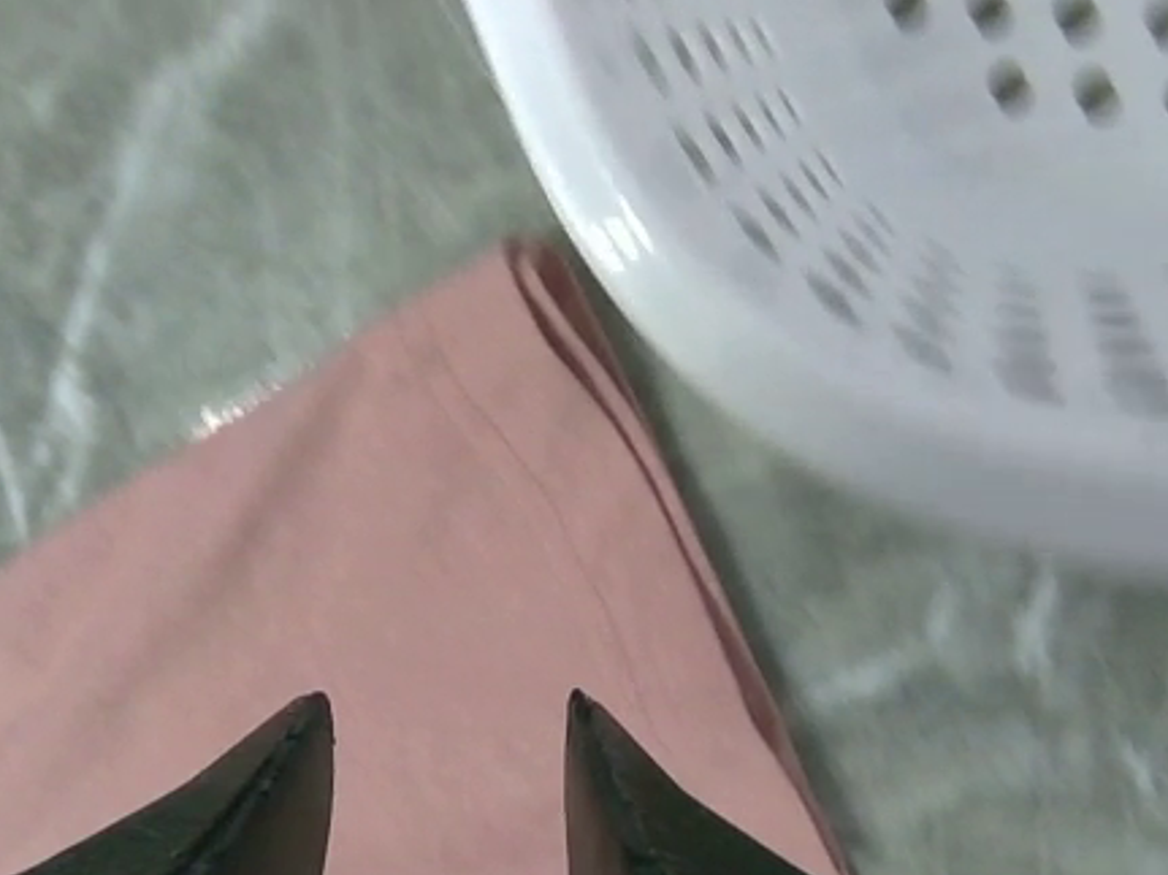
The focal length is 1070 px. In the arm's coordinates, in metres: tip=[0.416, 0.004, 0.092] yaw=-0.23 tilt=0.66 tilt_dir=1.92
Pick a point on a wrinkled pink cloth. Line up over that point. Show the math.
Wrinkled pink cloth: pixel (440, 540)
Spot straight below the gripper: (612, 565)
Error right in the picture ≈ -0.038 m
Error up in the picture ≈ 0.000 m
Picture right, in the arm's axes = (cos(yaw), sin(yaw)) = (cos(-0.23), sin(-0.23)) = (0.974, -0.228)
Picture up, in the arm's axes = (-sin(yaw), cos(yaw)) = (0.228, 0.974)
Move = error right × picture right + error up × picture up = -0.038 × (0.974, -0.228) + 0.000 × (0.228, 0.974) = (-0.037, 0.009) m
Target = tip + move = (0.416, 0.004) + (-0.037, 0.009) = (0.379, 0.013) m
Length of the move = √((-0.037)² + 0.009²) = 0.038 m
Lined up to begin with (within 0.02 m)? 0.038 ≥ 0.02, so no
